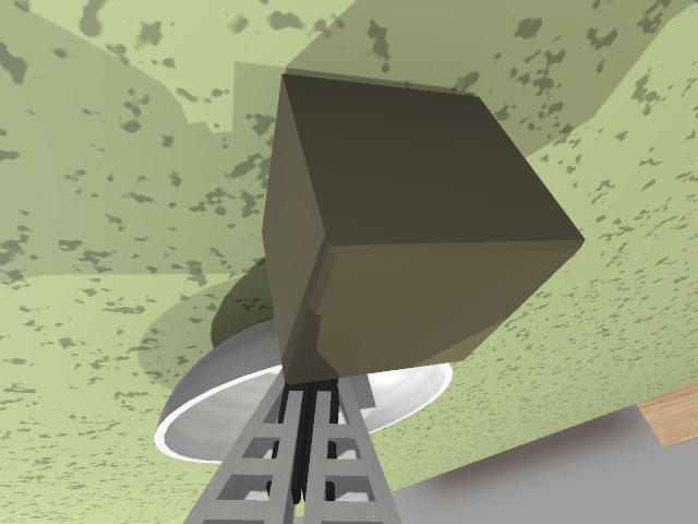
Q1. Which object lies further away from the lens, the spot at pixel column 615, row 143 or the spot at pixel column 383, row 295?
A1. the spot at pixel column 615, row 143

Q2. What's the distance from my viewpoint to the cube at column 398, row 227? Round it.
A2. approx. 6 cm

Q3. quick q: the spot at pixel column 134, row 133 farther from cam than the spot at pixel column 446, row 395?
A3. no

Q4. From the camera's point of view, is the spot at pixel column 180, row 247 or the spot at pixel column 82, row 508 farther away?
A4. the spot at pixel column 82, row 508

